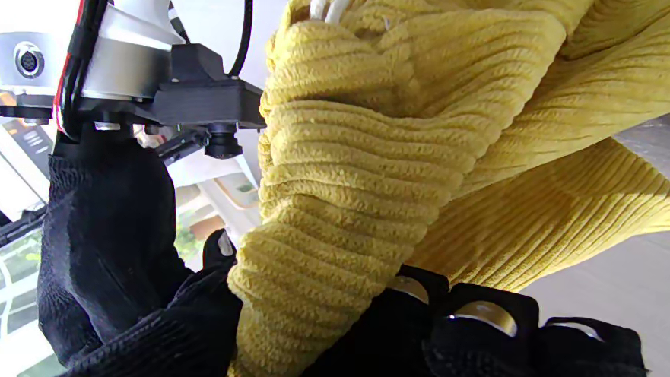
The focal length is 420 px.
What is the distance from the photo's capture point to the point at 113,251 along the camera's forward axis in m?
0.170

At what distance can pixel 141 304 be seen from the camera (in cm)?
16.2

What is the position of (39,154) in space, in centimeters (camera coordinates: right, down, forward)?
(-169.9, -18.9, 245.3)

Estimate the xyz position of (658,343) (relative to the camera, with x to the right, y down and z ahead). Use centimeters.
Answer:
(22.6, 10.8, 27.3)

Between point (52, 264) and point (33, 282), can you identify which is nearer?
point (52, 264)

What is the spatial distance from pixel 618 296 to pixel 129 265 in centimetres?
31.1

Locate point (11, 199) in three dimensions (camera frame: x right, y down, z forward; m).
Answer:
(-1.840, 0.067, 2.398)

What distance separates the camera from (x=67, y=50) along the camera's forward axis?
0.167m

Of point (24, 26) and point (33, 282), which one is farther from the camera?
point (33, 282)

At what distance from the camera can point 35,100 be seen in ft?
0.592

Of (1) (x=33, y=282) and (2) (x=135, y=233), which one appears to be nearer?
(2) (x=135, y=233)

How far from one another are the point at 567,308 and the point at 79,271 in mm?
347

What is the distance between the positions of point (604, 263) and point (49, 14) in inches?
13.38

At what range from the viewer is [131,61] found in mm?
182

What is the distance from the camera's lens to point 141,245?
181 millimetres

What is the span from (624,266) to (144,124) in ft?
0.988

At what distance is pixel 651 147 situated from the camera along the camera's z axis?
222 mm

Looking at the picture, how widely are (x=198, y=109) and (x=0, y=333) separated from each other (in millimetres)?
882

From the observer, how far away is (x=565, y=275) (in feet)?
1.040

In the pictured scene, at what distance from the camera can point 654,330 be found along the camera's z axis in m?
0.270

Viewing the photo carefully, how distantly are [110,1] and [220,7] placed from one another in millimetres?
529
